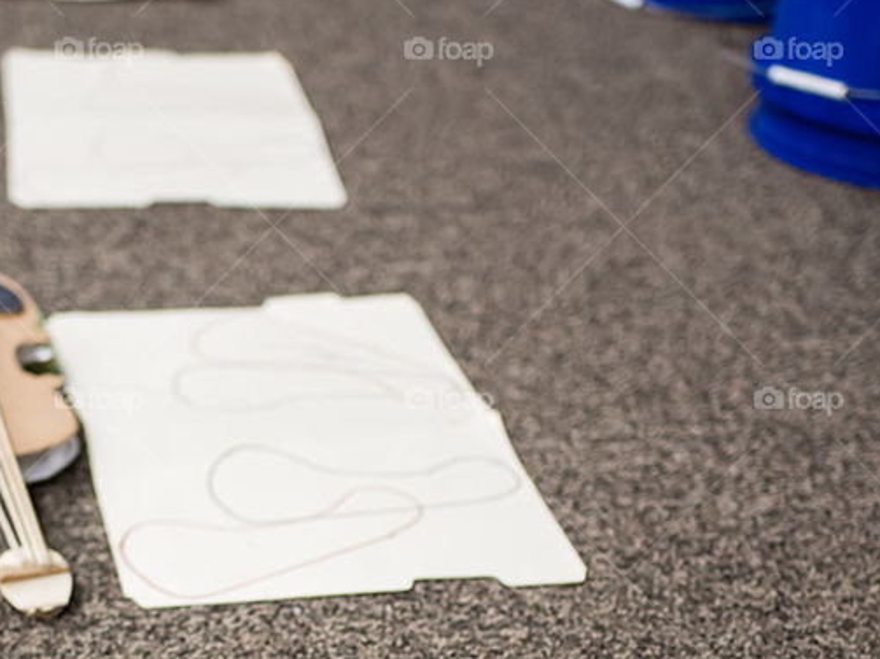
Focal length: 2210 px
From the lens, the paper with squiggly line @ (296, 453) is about 4.8 ft away.
